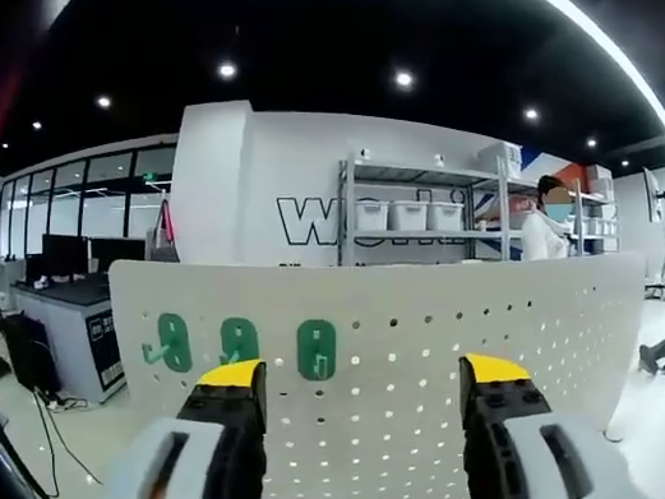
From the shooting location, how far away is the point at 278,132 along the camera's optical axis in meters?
2.59

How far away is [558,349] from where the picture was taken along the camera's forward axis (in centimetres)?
19.2

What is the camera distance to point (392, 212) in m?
2.15

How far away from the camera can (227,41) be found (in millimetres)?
1887

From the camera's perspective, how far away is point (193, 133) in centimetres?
221.1

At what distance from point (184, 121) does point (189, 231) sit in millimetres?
1122

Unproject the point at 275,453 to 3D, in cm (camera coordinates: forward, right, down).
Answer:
(16.9, -5.1, 16.5)

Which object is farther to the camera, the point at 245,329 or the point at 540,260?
the point at 540,260

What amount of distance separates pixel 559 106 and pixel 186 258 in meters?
4.56

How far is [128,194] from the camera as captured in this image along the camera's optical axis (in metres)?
2.81

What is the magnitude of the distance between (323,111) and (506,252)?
2346mm

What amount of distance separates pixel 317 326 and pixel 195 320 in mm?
84

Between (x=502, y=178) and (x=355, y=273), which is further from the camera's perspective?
(x=502, y=178)

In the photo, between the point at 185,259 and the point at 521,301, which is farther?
the point at 185,259

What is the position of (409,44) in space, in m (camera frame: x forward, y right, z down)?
(1.918, 0.675, -1.931)

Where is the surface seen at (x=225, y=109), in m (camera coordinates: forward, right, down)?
(2.243, -1.087, -1.349)

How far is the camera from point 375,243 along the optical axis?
2.68m

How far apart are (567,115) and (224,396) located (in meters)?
4.19

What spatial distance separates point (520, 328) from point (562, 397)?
15.7cm

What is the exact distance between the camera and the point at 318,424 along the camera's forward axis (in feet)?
0.56

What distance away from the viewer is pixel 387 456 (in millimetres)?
177

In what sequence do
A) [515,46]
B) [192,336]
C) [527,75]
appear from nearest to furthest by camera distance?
[192,336] < [515,46] < [527,75]

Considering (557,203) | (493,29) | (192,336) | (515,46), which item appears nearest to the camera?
(192,336)
